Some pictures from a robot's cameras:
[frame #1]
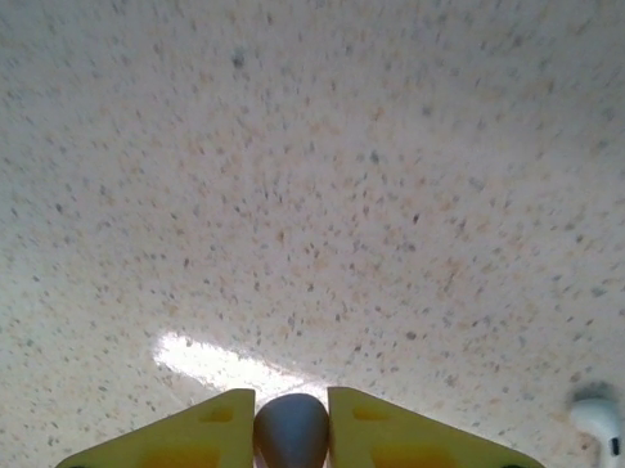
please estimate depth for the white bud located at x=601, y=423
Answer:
188 millimetres
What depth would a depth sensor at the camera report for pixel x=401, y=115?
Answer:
201 millimetres
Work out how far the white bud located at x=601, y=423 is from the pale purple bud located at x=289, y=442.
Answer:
156 millimetres
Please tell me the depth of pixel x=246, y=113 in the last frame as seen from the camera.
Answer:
215 millimetres
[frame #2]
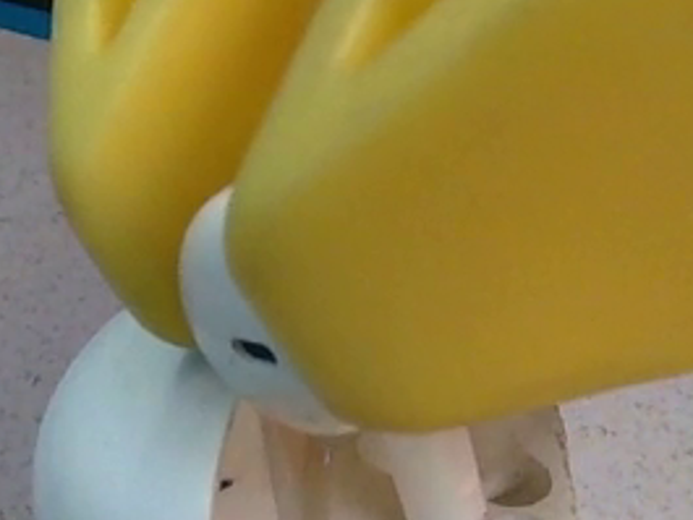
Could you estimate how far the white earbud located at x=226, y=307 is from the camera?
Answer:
53 millimetres
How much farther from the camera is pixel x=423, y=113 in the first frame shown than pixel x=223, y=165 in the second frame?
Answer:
136 millimetres
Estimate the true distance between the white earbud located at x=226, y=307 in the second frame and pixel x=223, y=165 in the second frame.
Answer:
13 millimetres
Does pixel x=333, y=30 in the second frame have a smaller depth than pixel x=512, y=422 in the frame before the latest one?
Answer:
Yep
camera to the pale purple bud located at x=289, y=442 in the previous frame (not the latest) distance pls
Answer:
81 millimetres
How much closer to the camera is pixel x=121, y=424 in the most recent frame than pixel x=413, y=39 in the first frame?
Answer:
134 millimetres
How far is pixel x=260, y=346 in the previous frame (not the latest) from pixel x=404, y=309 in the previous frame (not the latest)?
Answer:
66 millimetres
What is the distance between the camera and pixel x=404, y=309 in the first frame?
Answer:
209 millimetres
